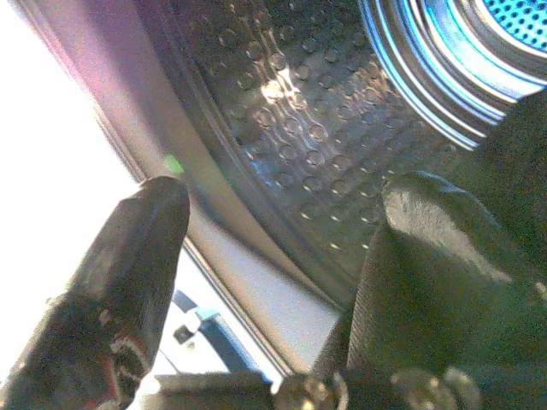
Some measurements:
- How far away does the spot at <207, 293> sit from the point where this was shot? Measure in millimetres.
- The spot at <207, 293> sits about 292 millimetres away.
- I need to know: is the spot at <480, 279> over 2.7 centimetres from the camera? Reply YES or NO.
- YES.
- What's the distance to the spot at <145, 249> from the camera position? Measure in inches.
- The spot at <145, 249> sits about 2.6 inches away.
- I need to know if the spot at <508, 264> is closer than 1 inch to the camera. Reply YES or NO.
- NO.
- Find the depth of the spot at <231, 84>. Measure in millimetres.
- Somewhere near 410 millimetres.
